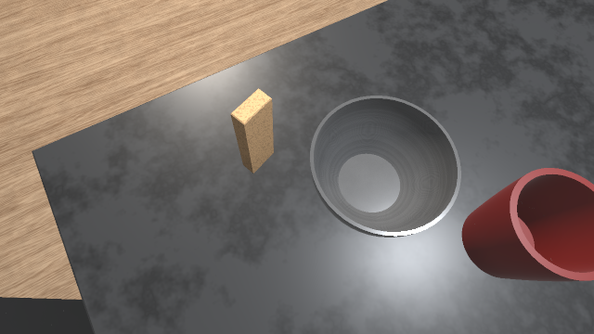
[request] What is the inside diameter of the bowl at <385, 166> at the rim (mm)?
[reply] 114
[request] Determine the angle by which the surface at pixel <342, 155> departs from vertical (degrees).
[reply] 47
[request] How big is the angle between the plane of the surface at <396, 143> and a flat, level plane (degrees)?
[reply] 50
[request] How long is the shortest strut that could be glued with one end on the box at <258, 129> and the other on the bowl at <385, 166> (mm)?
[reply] 34
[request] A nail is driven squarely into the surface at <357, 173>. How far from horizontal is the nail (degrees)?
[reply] 90
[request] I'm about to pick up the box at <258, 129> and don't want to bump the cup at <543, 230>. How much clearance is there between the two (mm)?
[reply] 178
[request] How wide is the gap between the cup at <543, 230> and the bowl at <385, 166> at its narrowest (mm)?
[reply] 26
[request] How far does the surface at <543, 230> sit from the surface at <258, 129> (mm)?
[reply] 253
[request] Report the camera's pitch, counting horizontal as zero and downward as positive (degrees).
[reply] 68
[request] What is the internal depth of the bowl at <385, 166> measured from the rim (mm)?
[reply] 52
